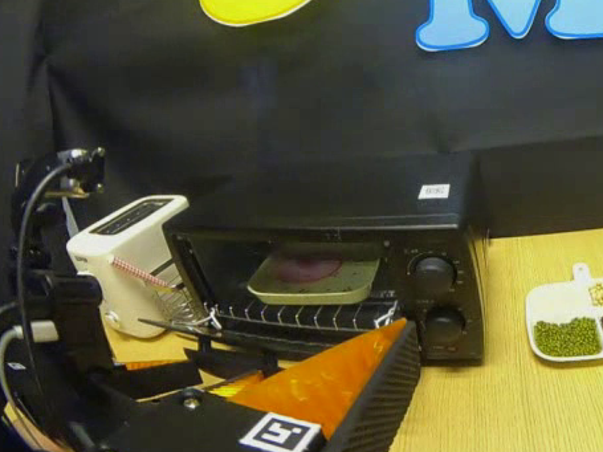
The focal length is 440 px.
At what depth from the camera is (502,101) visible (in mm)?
518

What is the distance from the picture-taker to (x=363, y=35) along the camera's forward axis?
56.4 cm

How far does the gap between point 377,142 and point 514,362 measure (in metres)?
0.403

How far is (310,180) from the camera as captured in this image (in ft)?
1.773

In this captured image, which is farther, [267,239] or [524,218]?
[524,218]

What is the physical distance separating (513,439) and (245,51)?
2.271 ft

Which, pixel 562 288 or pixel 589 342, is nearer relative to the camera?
pixel 589 342

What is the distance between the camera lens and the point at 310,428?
90 millimetres

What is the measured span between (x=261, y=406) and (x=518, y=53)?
1.899 feet

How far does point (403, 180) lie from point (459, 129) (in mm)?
170

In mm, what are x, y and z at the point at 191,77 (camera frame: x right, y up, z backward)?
(-225, 275, -723)

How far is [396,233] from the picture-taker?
353 millimetres

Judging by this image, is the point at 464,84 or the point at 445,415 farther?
the point at 464,84

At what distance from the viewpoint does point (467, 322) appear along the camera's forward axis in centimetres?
37.2

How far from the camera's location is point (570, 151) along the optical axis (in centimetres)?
50.6

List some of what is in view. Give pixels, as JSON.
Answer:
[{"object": "white toaster", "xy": [126, 247]}, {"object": "black electric oven", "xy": [339, 260]}]

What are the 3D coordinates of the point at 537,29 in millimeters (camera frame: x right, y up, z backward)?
(304, 307, -455)

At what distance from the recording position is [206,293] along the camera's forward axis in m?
0.512
